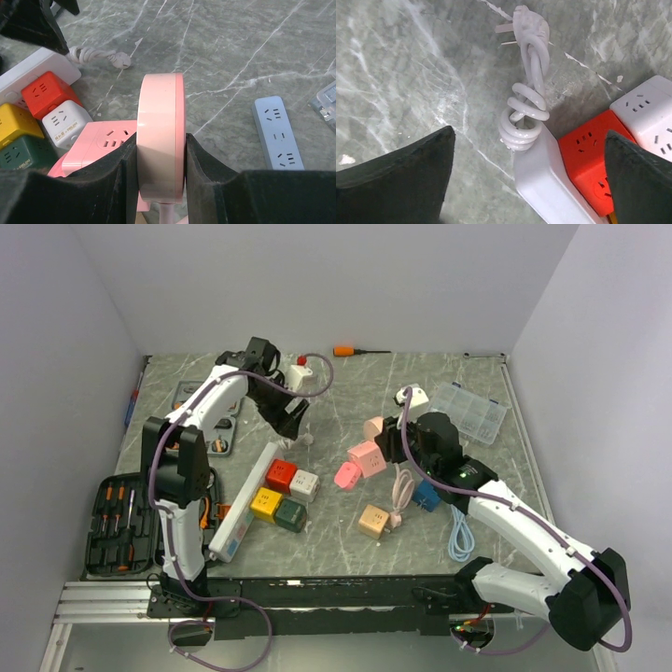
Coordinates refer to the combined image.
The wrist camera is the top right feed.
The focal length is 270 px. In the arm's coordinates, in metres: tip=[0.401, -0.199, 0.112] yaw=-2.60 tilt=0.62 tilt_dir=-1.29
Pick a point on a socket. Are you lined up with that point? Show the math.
Socket: at (551, 192)
Where the gripper would land if it went straight down: (521, 108)
Error right in the image ≈ 0.017 m
Error up in the image ≈ -0.056 m
Image right, in the arm's axes = (cos(yaw), sin(yaw)) = (cos(-2.60), sin(-2.60)) = (-0.857, -0.516)
Image up, in the arm's axes = (-sin(yaw), cos(yaw)) = (0.516, -0.857)
Move = error right × image right + error up × image up = 0.017 × (-0.857, -0.516) + (-0.056) × (0.516, -0.857) = (-0.043, 0.039) m
Goal = tip + move = (0.401, -0.199) + (-0.043, 0.039) = (0.358, -0.160) m
Length of the move = √((-0.043)² + 0.039²) = 0.058 m
Lined up (within 0.02 m)? 0.058 ≥ 0.02, so no
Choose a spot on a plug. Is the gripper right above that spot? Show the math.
Plug: at (530, 23)
Where the gripper would land if it went straight down: (521, 108)
Error right in the image ≈ 0.009 m
Error up in the image ≈ 0.059 m
Image right, in the arm's axes = (cos(yaw), sin(yaw)) = (cos(-2.60), sin(-2.60)) = (-0.857, -0.516)
Image up, in the arm's axes = (-sin(yaw), cos(yaw)) = (0.516, -0.857)
Move = error right × image right + error up × image up = 0.009 × (-0.857, -0.516) + 0.059 × (0.516, -0.857) = (0.023, -0.055) m
Goal = tip + move = (0.401, -0.199) + (0.023, -0.055) = (0.424, -0.254) m
Length of the move = √(0.023² + (-0.055)²) = 0.060 m
Lined up (within 0.02 m)? 0.060 ≥ 0.02, so no
